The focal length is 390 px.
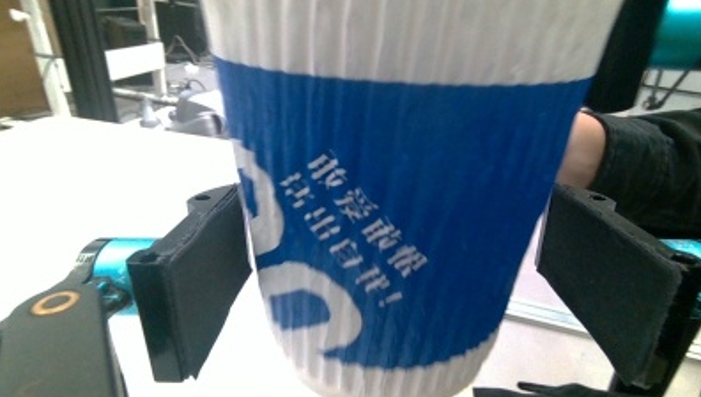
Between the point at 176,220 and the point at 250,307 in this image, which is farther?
the point at 176,220

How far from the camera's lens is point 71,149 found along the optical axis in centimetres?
46.1

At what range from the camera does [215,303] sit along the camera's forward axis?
82mm

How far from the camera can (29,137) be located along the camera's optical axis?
48.3cm

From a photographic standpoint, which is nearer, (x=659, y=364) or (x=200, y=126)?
(x=659, y=364)

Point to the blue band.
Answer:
(356, 215)

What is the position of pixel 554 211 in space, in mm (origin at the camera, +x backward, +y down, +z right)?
(-95, 3, 51)

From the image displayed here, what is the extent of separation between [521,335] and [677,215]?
0.14 m

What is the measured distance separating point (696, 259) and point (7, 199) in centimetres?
47.6

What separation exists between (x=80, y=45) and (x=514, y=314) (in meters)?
1.32

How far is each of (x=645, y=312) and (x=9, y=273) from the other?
367mm

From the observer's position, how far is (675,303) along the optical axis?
6.3cm

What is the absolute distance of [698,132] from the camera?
0.26 metres

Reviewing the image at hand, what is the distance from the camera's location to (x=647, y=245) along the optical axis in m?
0.07

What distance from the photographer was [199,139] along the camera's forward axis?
0.53m

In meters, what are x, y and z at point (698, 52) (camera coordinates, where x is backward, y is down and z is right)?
(-0.068, -0.026, 0.063)

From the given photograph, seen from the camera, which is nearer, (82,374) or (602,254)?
(82,374)

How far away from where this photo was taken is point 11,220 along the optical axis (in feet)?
1.09
